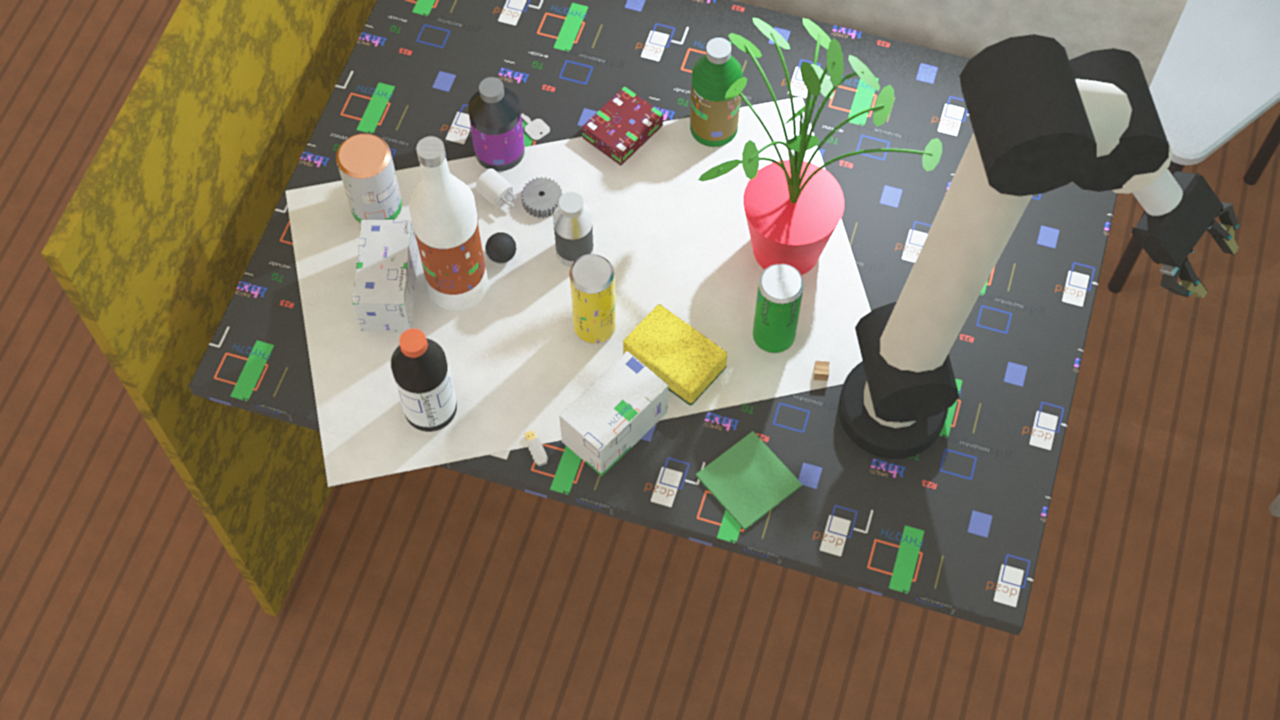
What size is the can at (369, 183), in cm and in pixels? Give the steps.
Actual size ≈ 11.4 cm
Edge pixels: (357, 134), (379, 219)
Apparent size = √((379 - 357)² + (219 - 134)²) = 88 px
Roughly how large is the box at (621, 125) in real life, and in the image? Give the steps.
Actual size ≈ 9.2 cm
Edge pixels: (598, 149), (646, 102)
Apparent size = √((646 - 598)² + (149 - 102)²) = 67 px
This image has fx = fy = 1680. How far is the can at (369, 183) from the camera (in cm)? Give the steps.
Depth = focal length · actual size / apparent size = 1680 · 11.4 / 88 = 217.6 cm
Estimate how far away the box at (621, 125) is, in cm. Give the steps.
Depth = focal length · actual size / apparent size = 1680 · 9.2 / 67 = 230.7 cm
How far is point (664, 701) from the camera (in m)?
2.797
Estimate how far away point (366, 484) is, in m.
2.979
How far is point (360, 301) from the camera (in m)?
2.015
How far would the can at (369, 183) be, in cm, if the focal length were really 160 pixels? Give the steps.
Depth = focal length · actual size / apparent size = 160 · 11.4 / 88 = 20.7 cm
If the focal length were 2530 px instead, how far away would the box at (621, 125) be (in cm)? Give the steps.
Depth = focal length · actual size / apparent size = 2530 · 9.2 / 67 = 347.4 cm
